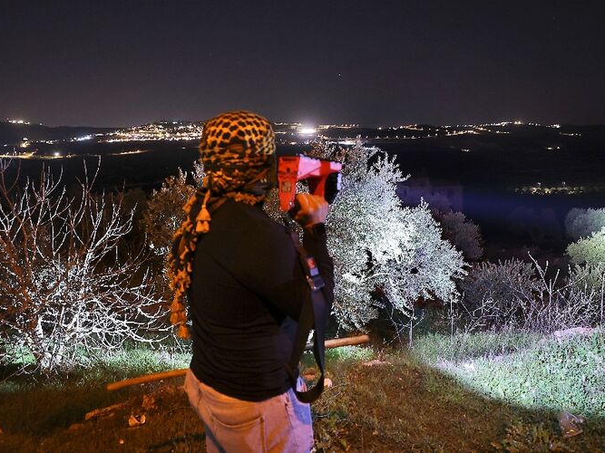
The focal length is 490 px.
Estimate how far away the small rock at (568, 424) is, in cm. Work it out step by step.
Edges: (566, 410), (566, 438)
Physical span ~ 29.9 cm
Span in the image = 438 - 410 = 28 px
Depth = focal length * physical span / span in the image = 490 * 29.9 / 28 = 523.2 cm
